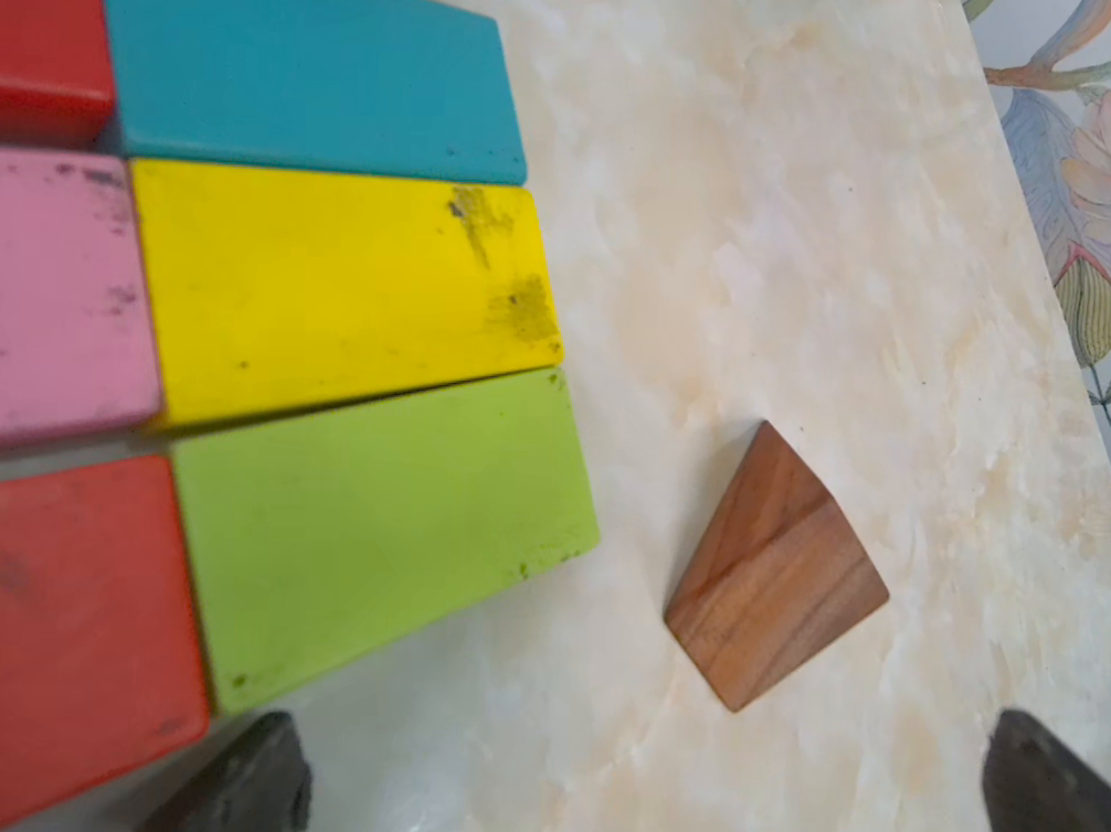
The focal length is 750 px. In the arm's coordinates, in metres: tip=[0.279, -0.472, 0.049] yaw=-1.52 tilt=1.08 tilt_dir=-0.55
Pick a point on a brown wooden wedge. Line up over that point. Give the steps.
Brown wooden wedge: pixel (775, 569)
Going straight down, the gripper lands at: (482, 732)
Offset right in the picture ≈ 0.056 m
Offset up in the picture ≈ 0.025 m
Picture right, in the arm's axes = (cos(yaw), sin(yaw)) = (cos(-1.52), sin(-1.52)) = (0.051, -0.999)
Picture up, in the arm's axes = (-sin(yaw), cos(yaw)) = (0.999, 0.051)
Move = offset right * picture right + offset up * picture up = 0.056 * (0.051, -0.999) + 0.025 * (0.999, 0.051) = (0.028, -0.055) m
New position = tip + move = (0.279, -0.472) + (0.028, -0.055) = (0.307, -0.527) m
Distance to move = sqrt(0.028^2 + (-0.055)^2) = 0.062 m
Lined up already (within 0.02 m)? 0.062 >= 0.02, so no
